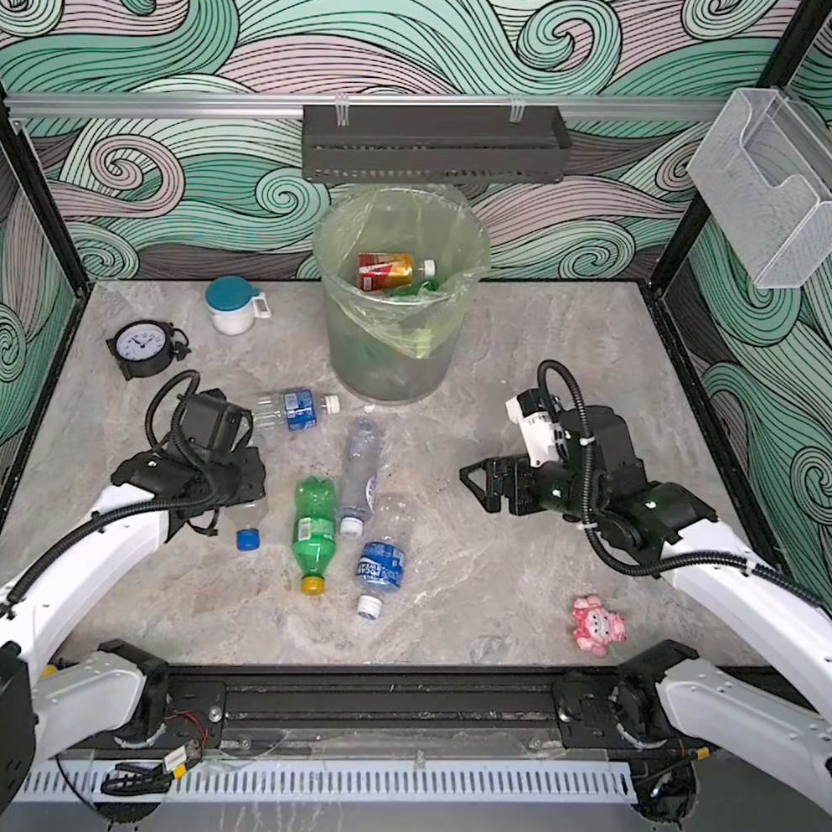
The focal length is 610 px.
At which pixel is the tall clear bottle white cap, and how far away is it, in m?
(367, 446), 0.983 m
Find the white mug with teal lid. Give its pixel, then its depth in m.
(234, 304), 1.102 m
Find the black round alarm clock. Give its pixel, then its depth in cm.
(142, 348), 109.3 cm
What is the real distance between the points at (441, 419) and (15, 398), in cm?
73.1
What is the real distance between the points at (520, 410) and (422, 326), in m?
0.19
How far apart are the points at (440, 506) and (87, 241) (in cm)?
83.5
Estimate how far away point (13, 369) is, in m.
1.04
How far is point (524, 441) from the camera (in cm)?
73.8
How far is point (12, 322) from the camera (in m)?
1.03
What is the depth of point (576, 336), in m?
1.15
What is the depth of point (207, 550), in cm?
88.8
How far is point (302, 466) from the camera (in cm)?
97.6
